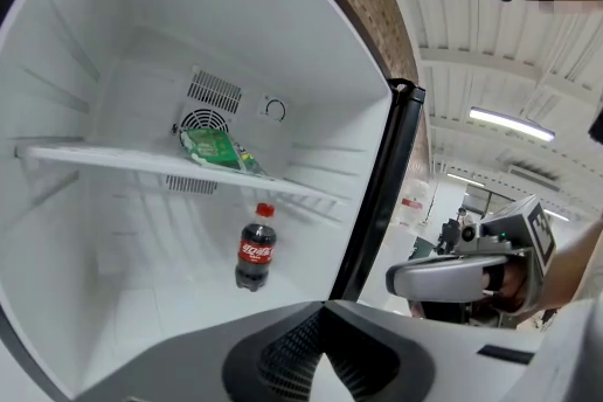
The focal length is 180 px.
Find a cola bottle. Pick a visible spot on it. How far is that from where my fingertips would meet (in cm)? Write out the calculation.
Where the fingertips would meet: at (329, 295), depth ~ 11.0 cm
Cola bottle: at (257, 236), depth ~ 26.8 cm
Ahead = object depth - fingertip depth = 26.8 - 11.0 = 15.8 cm
Right of the fingertips ~ -10.2 cm
Down from the fingertips ~ -1.8 cm
Distance = sqrt(ahead**2 + right**2 + down**2) = sqrt(15.8**2 + (-10.2)**2 + (-1.8)**2) = 18.9 cm
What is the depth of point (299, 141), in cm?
34.1
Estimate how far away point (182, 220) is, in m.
0.26
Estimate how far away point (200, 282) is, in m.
0.27
